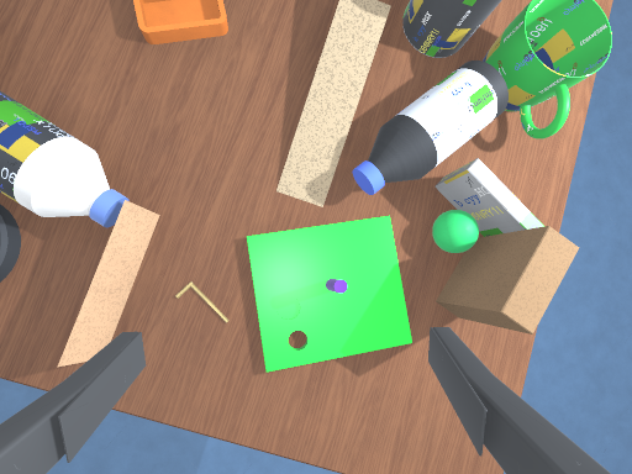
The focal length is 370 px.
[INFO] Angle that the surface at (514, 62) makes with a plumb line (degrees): 1 deg
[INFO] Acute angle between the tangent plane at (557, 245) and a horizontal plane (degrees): 0 deg
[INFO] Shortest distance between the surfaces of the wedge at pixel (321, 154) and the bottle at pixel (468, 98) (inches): 0.9 inches
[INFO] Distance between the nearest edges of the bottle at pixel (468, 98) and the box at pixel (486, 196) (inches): 0.6 inches
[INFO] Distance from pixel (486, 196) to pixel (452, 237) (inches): 1.8 inches
